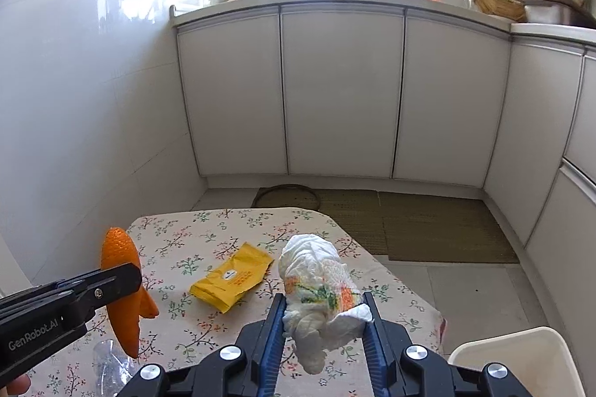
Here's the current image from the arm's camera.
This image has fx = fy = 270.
Please work out how wide the white tissue seen at column 324, row 314 is. Round it. Say it as you would aloud.
Answer:
Three centimetres
Distance from camera: which is greater, the white tissue seen at column 324, row 314 or the white bin seen at column 538, row 356?
Answer:
The white bin
Distance between the white bin seen at column 538, row 356 and the white tissue seen at column 324, row 314 please
Round it. Say it as you would aloud.
Answer:
Forty-three centimetres
